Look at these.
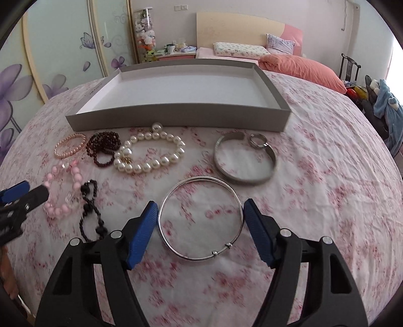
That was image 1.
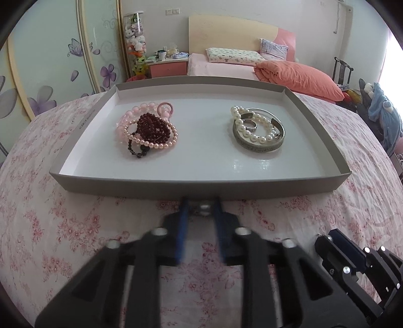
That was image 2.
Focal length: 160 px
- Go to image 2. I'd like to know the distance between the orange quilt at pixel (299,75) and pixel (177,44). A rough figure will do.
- Close to 1.54 meters.
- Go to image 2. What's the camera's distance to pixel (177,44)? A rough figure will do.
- 1.53 meters, roughly.
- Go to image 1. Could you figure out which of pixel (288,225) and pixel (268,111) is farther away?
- I think pixel (268,111).
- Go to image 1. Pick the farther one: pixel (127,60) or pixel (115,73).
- Pixel (127,60) is farther.
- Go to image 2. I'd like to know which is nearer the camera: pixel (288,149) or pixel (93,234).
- Pixel (93,234) sits closer.
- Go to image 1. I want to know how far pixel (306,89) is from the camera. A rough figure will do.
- Estimated at 0.29 meters.
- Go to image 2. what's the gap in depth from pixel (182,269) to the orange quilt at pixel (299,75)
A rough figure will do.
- It's 0.69 meters farther away.
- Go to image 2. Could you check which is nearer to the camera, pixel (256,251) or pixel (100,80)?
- Pixel (256,251) is closer.
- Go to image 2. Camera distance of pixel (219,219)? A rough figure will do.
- Roughly 0.09 meters.
